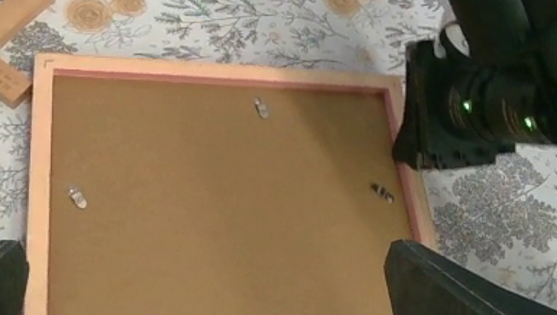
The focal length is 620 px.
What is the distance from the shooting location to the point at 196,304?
0.463 metres

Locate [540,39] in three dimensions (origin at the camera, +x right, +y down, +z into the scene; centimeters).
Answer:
(14.8, -6.7, 36.9)

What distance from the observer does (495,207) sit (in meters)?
0.609

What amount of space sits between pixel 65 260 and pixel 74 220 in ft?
0.105

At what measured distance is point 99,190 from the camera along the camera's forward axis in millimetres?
476

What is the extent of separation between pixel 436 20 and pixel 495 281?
284mm

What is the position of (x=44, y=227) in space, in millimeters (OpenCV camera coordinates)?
(-174, 52, 446)

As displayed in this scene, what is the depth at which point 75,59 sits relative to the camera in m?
0.509

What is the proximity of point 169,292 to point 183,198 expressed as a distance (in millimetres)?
77

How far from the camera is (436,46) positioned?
47.4cm

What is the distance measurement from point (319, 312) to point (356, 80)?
0.748ft

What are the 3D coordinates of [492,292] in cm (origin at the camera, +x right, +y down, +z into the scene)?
(3.6, 2.3, 10.8)

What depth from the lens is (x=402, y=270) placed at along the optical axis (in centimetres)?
14.0

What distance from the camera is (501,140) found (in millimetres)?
427

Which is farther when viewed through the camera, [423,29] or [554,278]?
[423,29]

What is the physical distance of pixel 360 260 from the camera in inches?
20.76

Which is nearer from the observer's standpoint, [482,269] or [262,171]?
[262,171]

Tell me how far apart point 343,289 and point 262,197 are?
100 millimetres

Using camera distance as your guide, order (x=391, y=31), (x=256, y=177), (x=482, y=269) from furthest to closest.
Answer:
(x=391, y=31)
(x=482, y=269)
(x=256, y=177)

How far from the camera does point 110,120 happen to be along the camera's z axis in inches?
19.86

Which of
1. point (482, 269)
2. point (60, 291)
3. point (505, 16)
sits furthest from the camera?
point (482, 269)

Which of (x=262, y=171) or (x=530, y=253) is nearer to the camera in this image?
(x=262, y=171)

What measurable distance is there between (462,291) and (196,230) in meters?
0.394
